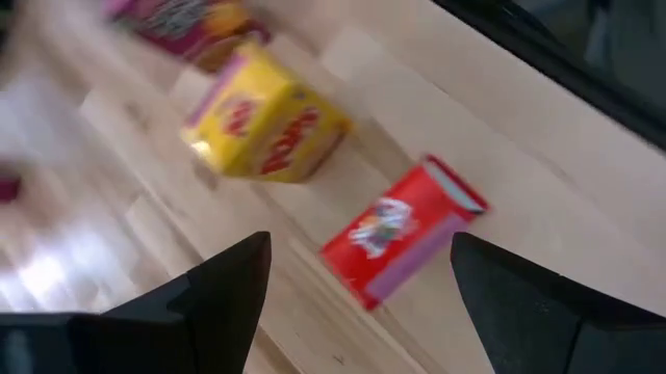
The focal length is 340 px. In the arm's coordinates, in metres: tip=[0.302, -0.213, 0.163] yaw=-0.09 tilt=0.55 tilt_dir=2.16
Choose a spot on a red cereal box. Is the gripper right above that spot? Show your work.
Red cereal box: at (406, 228)
Going straight down, the gripper lands at: (395, 238)
Error right in the image ≈ 0.005 m
Error up in the image ≈ 0.004 m
Image right, in the arm's axes = (cos(yaw), sin(yaw)) = (cos(-0.09), sin(-0.09)) = (0.996, -0.090)
Image up, in the arm's axes = (-sin(yaw), cos(yaw)) = (0.090, 0.996)
Move = error right × image right + error up × image up = 0.005 × (0.996, -0.090) + 0.004 × (0.090, 0.996) = (0.005, 0.004) m
Target = tip + move = (0.302, -0.213) + (0.005, 0.004) = (0.307, -0.209) m
Distance to move = √(0.005² + 0.004²) = 0.006 m
Lined up (within 0.02 m)? 0.006 < 0.02, so yes
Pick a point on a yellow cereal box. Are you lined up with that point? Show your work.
Yellow cereal box: at (264, 130)
Going straight down, the gripper lands at: (395, 238)
Error right in the image ≈ -0.076 m
Error up in the image ≈ 0.058 m
Image right, in the arm's axes = (cos(yaw), sin(yaw)) = (cos(-0.09), sin(-0.09)) = (0.996, -0.090)
Image up, in the arm's axes = (-sin(yaw), cos(yaw)) = (0.090, 0.996)
Move = error right × image right + error up × image up = -0.076 × (0.996, -0.090) + 0.058 × (0.090, 0.996) = (-0.070, 0.065) m
Target = tip + move = (0.302, -0.213) + (-0.070, 0.065) = (0.232, -0.148) m
Distance to move = √((-0.070)² + 0.065²) = 0.096 m
Lined up (within 0.02 m)? 0.096 ≥ 0.02, so no
